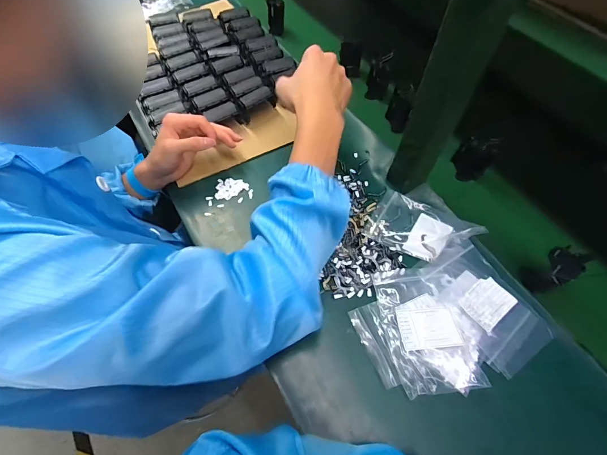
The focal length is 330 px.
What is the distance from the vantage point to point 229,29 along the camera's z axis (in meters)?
0.71

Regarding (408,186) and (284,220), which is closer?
(284,220)

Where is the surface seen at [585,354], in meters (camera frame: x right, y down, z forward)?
(0.331, 0.149, 0.401)

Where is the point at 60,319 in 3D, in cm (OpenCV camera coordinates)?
(-16.7, 6.3, 22.0)

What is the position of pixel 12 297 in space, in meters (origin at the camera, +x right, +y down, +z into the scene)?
(-0.185, 0.044, 0.203)

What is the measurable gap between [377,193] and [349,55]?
0.35 meters

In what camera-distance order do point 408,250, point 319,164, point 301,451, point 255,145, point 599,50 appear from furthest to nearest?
point 599,50 → point 255,145 → point 408,250 → point 319,164 → point 301,451

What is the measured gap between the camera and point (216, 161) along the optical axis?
22.31 inches

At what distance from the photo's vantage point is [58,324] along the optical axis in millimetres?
219

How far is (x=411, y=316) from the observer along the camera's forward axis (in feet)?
1.37

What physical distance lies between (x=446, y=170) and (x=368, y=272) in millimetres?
260

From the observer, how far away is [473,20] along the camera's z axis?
33.3 centimetres

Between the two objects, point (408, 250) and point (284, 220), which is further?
point (408, 250)

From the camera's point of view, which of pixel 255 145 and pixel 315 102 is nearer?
pixel 315 102

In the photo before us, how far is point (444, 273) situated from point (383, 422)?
0.673 ft

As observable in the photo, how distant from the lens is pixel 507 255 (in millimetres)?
526

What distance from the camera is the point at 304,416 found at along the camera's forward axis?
379 millimetres

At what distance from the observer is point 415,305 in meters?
0.43

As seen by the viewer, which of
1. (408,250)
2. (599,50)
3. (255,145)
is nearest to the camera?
(408,250)

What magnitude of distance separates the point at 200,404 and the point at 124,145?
2.096 ft

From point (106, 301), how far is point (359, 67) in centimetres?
67.2

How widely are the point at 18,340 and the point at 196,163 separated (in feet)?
1.30

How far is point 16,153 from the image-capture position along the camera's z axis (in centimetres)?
28.8
